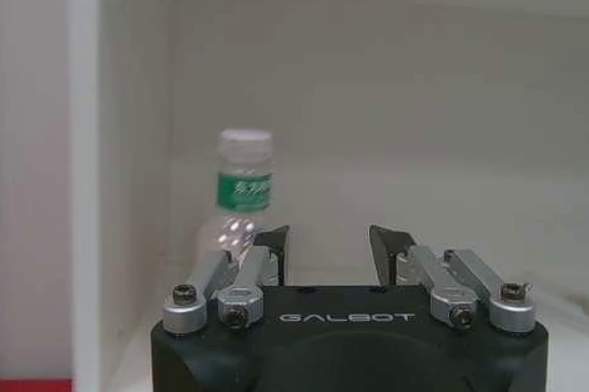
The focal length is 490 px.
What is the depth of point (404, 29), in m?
0.54
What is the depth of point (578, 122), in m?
0.57
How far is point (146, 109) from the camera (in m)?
0.43
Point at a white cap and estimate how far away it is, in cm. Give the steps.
Pixel: (238, 145)
Endpoints: (219, 146), (271, 146)
Size in the image = 271 - 219 = 52 px
Actual size ≈ 3.7 cm
Distance from the camera = focal length · actual size / size in the image = 490 · 3.7 / 52 = 34.9 cm
